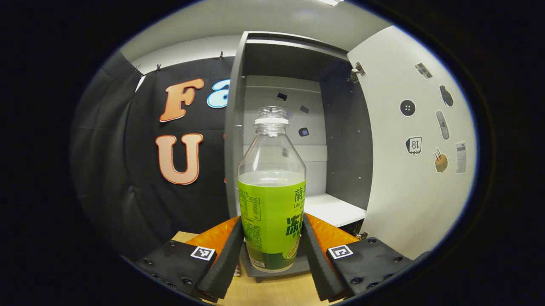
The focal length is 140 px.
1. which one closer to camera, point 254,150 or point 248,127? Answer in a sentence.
Measured from the camera, the closer of point 254,150 and point 248,127 is point 254,150.
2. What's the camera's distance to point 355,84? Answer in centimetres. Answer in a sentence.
Looking through the camera, point 355,84 is about 33.5 centimeters away.
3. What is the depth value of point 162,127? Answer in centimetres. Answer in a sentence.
In camera coordinates, point 162,127 has a depth of 57.4 centimeters.
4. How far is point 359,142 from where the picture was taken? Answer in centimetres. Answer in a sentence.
The estimated depth of point 359,142 from the camera is 35.7 centimeters.
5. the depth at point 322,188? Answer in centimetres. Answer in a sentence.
Looking through the camera, point 322,188 is about 55.1 centimeters away.
